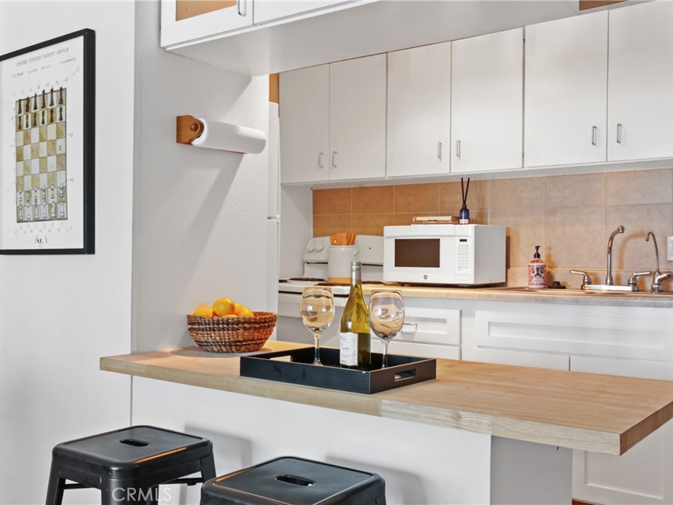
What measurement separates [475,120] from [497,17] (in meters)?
1.83

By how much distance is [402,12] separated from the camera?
176 cm

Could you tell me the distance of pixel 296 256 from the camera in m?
4.59

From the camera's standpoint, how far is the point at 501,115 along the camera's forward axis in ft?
11.5

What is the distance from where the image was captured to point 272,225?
2559 mm

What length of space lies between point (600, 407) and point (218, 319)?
3.51ft

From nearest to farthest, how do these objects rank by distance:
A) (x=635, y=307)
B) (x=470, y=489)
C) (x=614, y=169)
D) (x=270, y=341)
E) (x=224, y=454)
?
1. (x=470, y=489)
2. (x=224, y=454)
3. (x=270, y=341)
4. (x=635, y=307)
5. (x=614, y=169)

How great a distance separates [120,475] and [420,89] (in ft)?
9.31

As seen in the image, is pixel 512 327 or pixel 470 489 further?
pixel 512 327

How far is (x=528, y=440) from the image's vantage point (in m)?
1.22

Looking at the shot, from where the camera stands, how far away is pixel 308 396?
4.93ft

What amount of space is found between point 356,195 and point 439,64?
3.48 ft

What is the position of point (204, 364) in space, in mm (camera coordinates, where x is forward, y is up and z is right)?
(1842, -292, -344)

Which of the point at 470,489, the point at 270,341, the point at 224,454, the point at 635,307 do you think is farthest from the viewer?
the point at 635,307

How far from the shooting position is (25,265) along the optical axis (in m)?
2.41

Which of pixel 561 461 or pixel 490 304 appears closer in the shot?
pixel 561 461

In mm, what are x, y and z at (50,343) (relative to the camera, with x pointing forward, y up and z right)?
(2330, -298, -937)

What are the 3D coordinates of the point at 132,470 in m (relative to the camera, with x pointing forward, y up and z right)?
(1.50, -0.46, -0.43)

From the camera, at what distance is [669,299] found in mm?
2762

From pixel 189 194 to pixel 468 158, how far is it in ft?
6.05

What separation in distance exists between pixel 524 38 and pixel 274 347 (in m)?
2.17

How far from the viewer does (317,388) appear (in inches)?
59.5

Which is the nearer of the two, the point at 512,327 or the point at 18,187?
the point at 18,187
